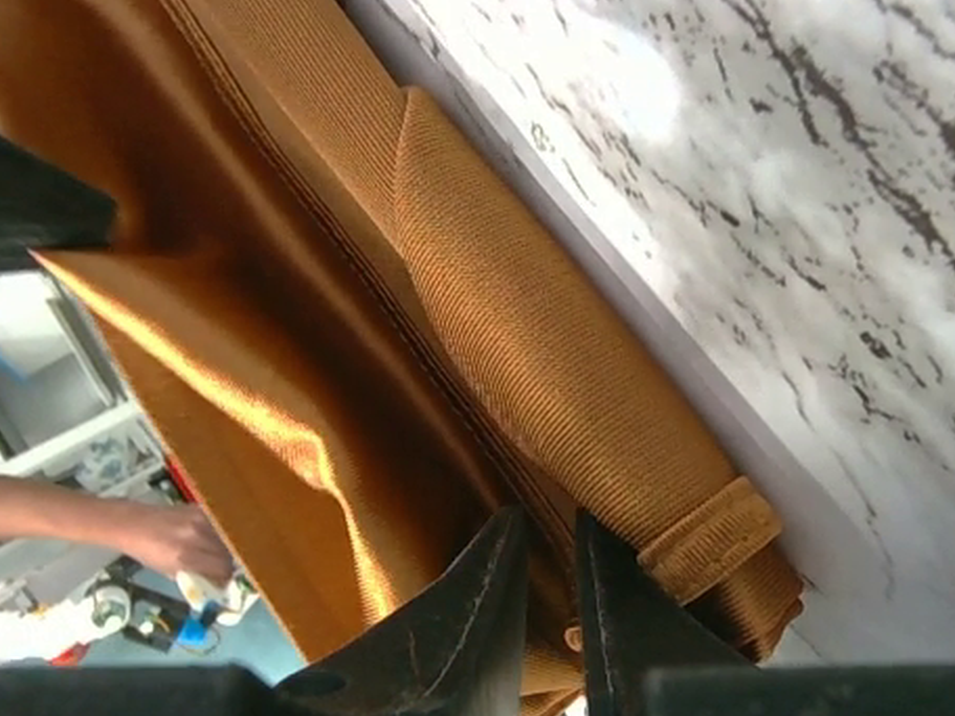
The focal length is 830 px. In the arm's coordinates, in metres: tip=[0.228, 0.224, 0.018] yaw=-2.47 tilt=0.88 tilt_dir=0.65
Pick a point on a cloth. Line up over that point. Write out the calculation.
Cloth: at (367, 356)
Spot straight below the gripper: (596, 496)
Offset right in the picture: about -0.037 m
Offset up in the picture: about 0.022 m
Picture right, in the arm's axes = (cos(yaw), sin(yaw)) = (cos(-2.47), sin(-2.47)) = (-0.783, -0.622)
Picture up, in the arm's axes = (-sin(yaw), cos(yaw)) = (0.622, -0.783)
Move = offset right * picture right + offset up * picture up = -0.037 * (-0.783, -0.622) + 0.022 * (0.622, -0.783) = (0.043, 0.006) m
Target = tip + move = (0.228, 0.224) + (0.043, 0.006) = (0.271, 0.230) m
Length of the move = sqrt(0.043^2 + 0.006^2) = 0.043 m
Already lined up (within 0.02 m)? 0.043 >= 0.02, so no
